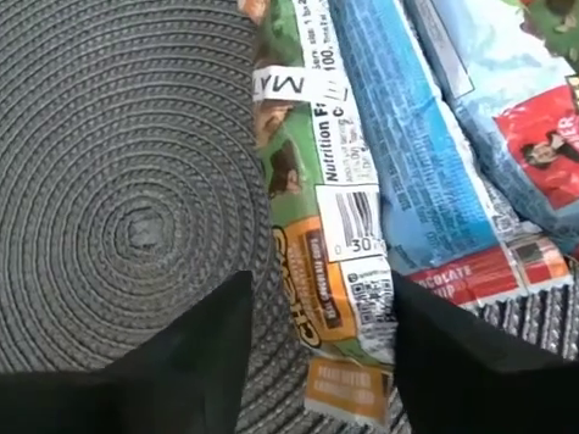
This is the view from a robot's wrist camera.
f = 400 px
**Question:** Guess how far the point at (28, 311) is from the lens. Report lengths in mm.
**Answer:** 133

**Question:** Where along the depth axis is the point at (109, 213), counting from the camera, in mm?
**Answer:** 137

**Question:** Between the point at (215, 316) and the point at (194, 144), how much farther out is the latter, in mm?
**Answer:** 65

